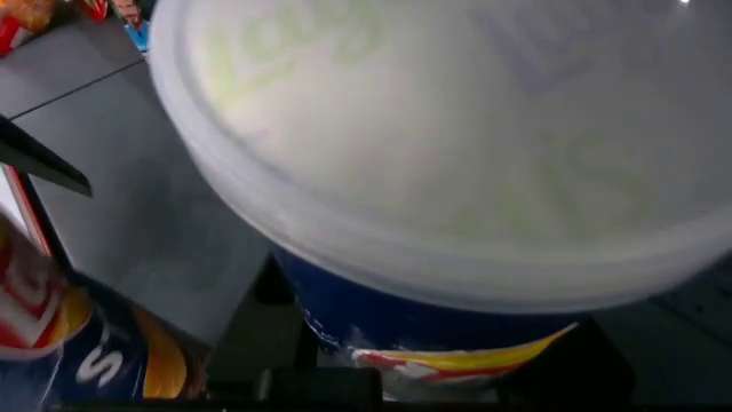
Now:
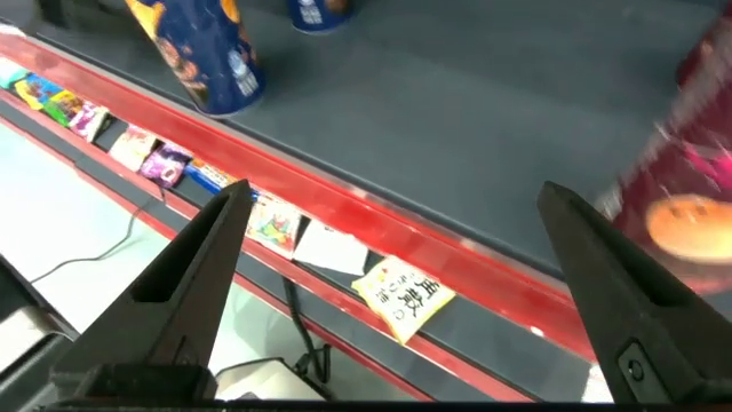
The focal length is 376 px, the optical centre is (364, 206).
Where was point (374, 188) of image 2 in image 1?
out of view
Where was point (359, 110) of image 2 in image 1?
out of view
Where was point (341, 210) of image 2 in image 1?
out of view
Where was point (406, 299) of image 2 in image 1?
out of view
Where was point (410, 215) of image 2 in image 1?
out of view
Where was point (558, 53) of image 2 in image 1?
out of view
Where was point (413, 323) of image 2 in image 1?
out of view
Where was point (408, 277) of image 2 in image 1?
out of view
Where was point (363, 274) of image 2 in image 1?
out of view
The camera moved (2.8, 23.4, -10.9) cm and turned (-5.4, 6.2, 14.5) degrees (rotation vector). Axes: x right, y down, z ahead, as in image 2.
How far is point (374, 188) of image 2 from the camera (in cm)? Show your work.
Same point in image 1: out of view, so can't triangulate
Depth by eye ≈ 25.1 cm
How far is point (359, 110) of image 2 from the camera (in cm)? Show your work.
Same point in image 1: out of view, so can't triangulate
Depth by eye ≈ 29.1 cm
